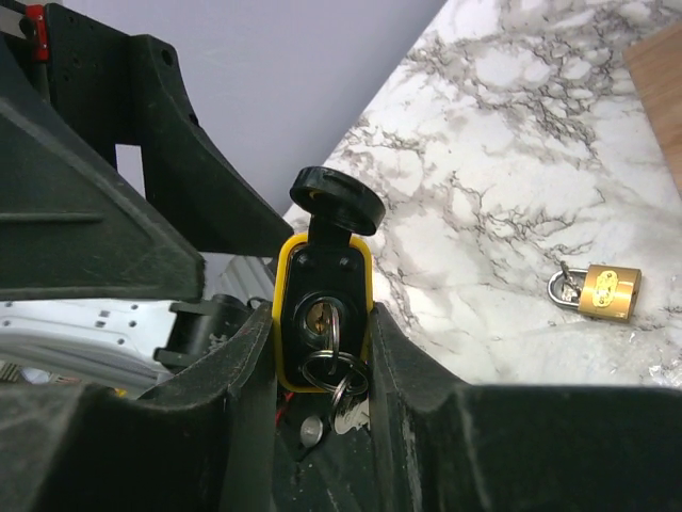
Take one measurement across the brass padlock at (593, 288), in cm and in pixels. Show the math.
Real size ≈ 3.7 cm
Edges: (589, 315), (597, 264)
Apparent size = √((597 − 589)² + (315 − 264)²) = 52 px
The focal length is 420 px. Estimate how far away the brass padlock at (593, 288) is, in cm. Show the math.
Distance = focal length × real size / apparent size = 420 × 3.7 / 52 = 29.9 cm
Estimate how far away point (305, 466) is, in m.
0.41
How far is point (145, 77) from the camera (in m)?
0.19
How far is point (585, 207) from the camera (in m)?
0.33
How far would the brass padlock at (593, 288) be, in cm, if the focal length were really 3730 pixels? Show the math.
Distance = focal length × real size / apparent size = 3730 × 3.7 / 52 = 265.4 cm
